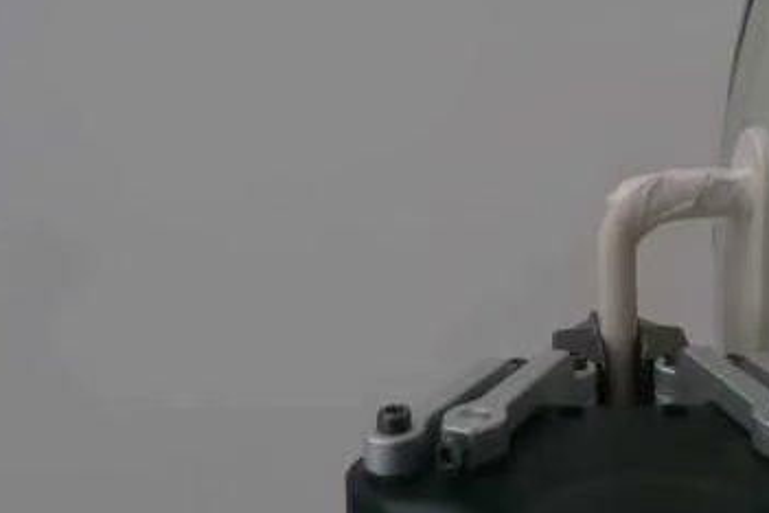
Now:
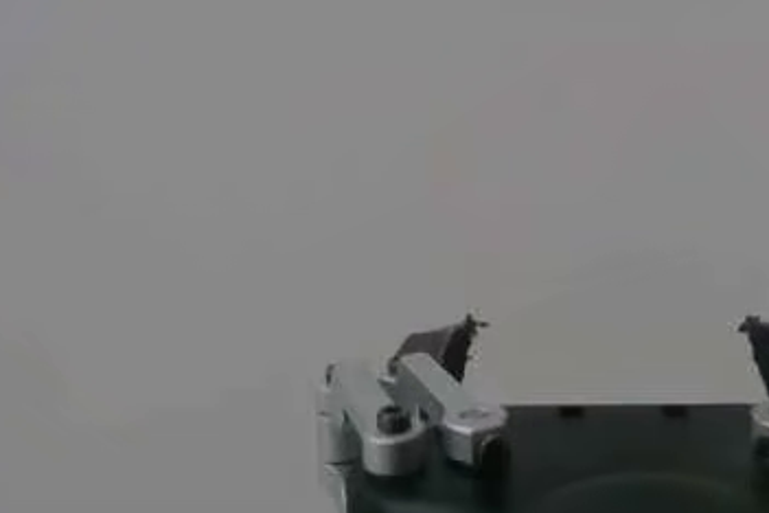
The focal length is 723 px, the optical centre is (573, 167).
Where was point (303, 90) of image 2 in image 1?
[137, 187]
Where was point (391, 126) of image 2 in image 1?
[246, 214]
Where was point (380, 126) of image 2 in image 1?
[233, 216]
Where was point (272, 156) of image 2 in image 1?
[110, 270]
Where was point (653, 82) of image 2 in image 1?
[545, 122]
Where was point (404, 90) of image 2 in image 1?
[257, 171]
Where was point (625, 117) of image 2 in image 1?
[517, 166]
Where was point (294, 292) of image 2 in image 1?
[157, 426]
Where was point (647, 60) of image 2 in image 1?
[534, 97]
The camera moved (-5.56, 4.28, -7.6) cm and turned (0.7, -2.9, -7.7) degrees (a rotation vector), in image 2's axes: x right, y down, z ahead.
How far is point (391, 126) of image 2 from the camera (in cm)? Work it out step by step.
In image 1: (246, 214)
Lens distortion: small
Without the rotation = (246, 214) rotated by (-0.7, 2.9, 7.7) degrees = (285, 181)
Parallax in x = 285 - 391 = -106 px
Pixels from centre = 285 - 573 = -288 px
Depth = (focal length × move right - pixels from centre × move ahead) / parallax = (723 × (-5.56) - (-288) × (-7.6)) / (-106) = (-4019.88 - 2188.8) / (-106) = -6208.68 / (-106) = 58.6 cm
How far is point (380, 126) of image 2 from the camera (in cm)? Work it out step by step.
In image 1: (233, 216)
Lens distortion: small
Without the rotation = (233, 216) rotated by (-0.7, 2.9, 7.7) degrees = (272, 181)
Parallax in x = 272 - 380 = -108 px
Pixels from centre = 272 - 573 = -301 px
Depth = (focal length × move right - pixels from centre × move ahead) / parallax = (723 × (-5.56) - (-301) × (-7.6)) / (-108) = (-4019.88 - 2287.6) / (-108) = -6307.48 / (-108) = 58.4 cm
